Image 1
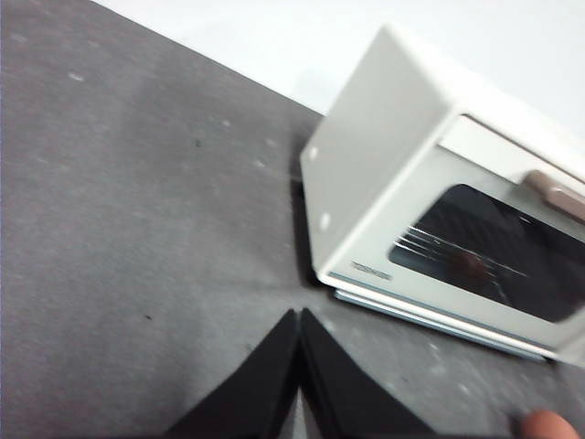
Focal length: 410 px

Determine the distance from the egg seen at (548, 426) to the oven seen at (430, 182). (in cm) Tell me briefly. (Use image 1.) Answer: Around 24.8 cm, point to point.
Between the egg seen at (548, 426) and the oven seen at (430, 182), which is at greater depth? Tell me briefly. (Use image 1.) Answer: I think the egg.
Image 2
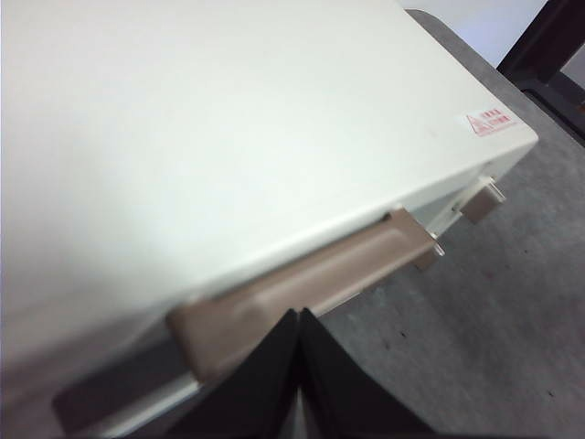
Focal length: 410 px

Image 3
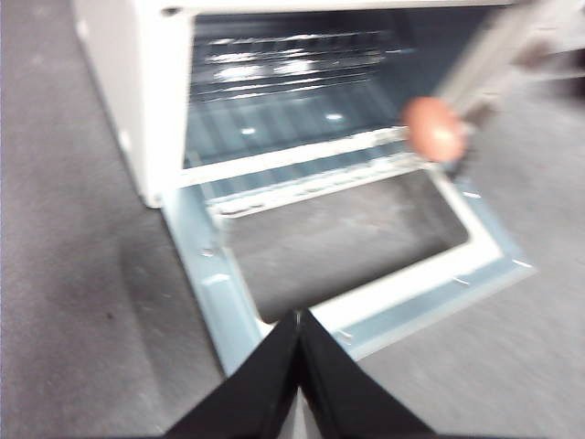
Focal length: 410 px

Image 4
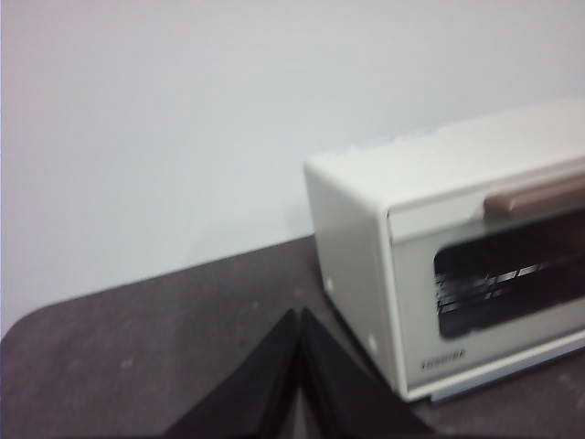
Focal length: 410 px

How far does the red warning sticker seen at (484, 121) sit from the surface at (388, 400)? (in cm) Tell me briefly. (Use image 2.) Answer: Just about 25.4 cm.
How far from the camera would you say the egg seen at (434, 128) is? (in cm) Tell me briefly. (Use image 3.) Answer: Looks like 36.0 cm.
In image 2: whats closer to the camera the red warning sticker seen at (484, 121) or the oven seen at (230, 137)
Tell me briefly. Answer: The oven, by the look of it.
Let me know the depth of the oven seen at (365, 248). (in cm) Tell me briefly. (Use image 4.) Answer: Approximately 32.7 cm.
